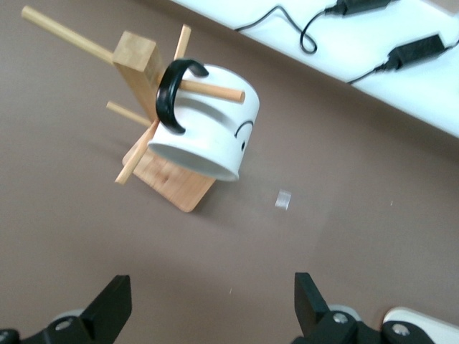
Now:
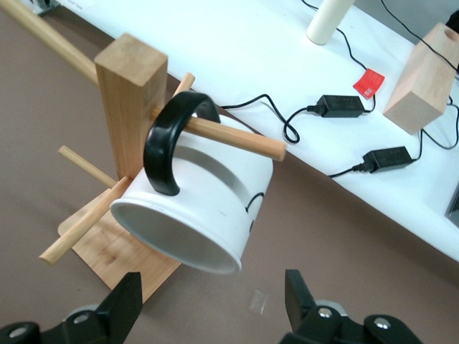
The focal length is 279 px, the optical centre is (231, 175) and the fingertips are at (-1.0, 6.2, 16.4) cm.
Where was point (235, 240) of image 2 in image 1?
[229, 158]
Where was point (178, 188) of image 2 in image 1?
[183, 129]
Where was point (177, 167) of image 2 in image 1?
[181, 114]
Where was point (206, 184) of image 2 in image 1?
[203, 123]
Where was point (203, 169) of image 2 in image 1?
[199, 112]
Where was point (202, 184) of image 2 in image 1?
[200, 123]
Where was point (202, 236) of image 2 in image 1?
[206, 159]
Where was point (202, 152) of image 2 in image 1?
[197, 100]
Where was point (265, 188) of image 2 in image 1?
[253, 116]
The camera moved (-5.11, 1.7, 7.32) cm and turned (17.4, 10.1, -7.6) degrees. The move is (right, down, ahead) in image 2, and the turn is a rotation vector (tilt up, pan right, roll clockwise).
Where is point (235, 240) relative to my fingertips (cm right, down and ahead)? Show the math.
In image 1: (229, 158)
Lens distortion: small
Without the rotation = (229, 158) rotated by (-17.4, -10.1, 7.6) degrees = (175, 241)
Shift in x = 175 - 235 = -60 px
Pixels from centre = 175 - 231 = -56 px
Depth = (focal length × move right - pixels from centre × move ahead) / shift = (279 × (-5.11) - (-56) × 7.32) / (-60) = (-1425.69 - (-409.92)) / (-60) = -1015.77 / (-60) = 16.9 cm
Right of the camera = (x - centre x) × depth / focal length = (235 - 231) × 16.9 / 279 = 0.2 cm
Down from the camera = (y - centre y) × depth / focal length = (240 - 175) × 16.9 / 279 = 3.9 cm
Offset = (right, down, depth) - fingertips = (0.2, 3.9, 16.9) - (-1.0, 6.2, 16.4) = (1.2, -2.3, 0.5) cm
Is that point where the fingertips would close? no
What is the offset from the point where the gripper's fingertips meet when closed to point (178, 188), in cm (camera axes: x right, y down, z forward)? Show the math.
In image 1: (183, 129)
Lens distortion: small
Without the rotation = (183, 129) rotated by (-17.4, -10.1, 7.6) degrees = (132, 205)
Shift in x = 132 - 178 = -46 px
Pixels from centre = 132 - 231 = -99 px
Depth = (focal length × move right - pixels from centre × move ahead) / shift = (279 × (-5.11) - (-99) × 7.32) / (-46) = (-1425.69 - (-724.68)) / (-46) = -701.01 / (-46) = 15.2 cm
Right of the camera = (x - centre x) × depth / focal length = (178 - 231) × 15.2 / 279 = -2.9 cm
Down from the camera = (y - centre y) × depth / focal length = (188 - 175) × 15.2 / 279 = 0.7 cm
Offset = (right, down, depth) - fingertips = (-2.9, 0.7, 15.2) - (-1.0, 6.2, 16.4) = (-1.9, -5.5, -1.2) cm
Is that point where the fingertips would close? no
